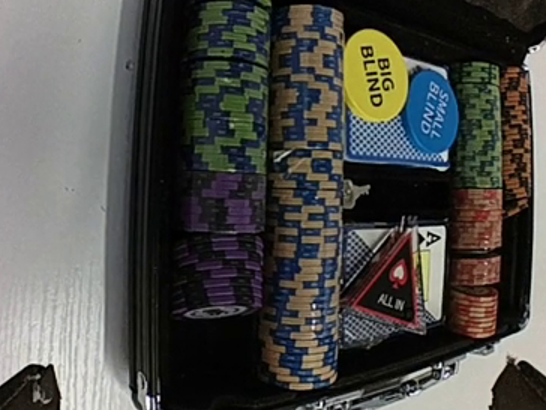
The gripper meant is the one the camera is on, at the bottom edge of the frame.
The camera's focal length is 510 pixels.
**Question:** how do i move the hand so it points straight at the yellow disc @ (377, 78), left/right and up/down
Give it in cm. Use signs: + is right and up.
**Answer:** [5.2, 0.2]

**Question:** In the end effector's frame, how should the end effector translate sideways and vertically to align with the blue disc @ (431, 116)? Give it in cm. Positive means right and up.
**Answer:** [8.9, -2.4]

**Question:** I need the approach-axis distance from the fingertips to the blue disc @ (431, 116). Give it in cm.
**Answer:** 20.6

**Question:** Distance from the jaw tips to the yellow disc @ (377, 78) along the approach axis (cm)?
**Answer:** 19.3

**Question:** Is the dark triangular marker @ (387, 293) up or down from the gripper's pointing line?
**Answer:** down

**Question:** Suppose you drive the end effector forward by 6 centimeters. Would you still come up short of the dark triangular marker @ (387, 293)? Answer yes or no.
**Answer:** Yes.

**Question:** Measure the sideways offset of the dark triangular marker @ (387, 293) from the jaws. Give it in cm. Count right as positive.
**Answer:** 5.8

